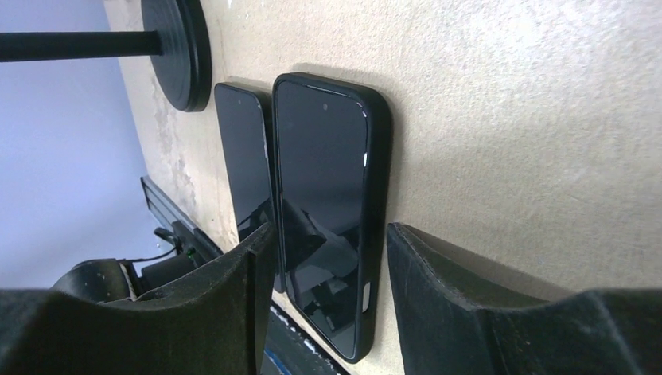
Q1. What is the distance between the camera and the spot at pixel (459, 357)?
A) 3.3cm B) 6.3cm
A1. B

Q2. Find the distance between the spot at pixel (484, 223) and the camera.
A) 11.6cm B) 5.8cm
A2. A

Q3. distance from camera to the spot at pixel (204, 91)?
A) 62.6cm B) 41.0cm C) 95.4cm D) 26.9cm
A3. D

Q4. Which of the two, the spot at pixel (1, 220) or the spot at pixel (389, 126), is further from the camera?
A) the spot at pixel (389, 126) B) the spot at pixel (1, 220)
A4. B

Q5. Depth to the spot at pixel (125, 107), please.
A) 95.2cm B) 56.2cm
A5. B

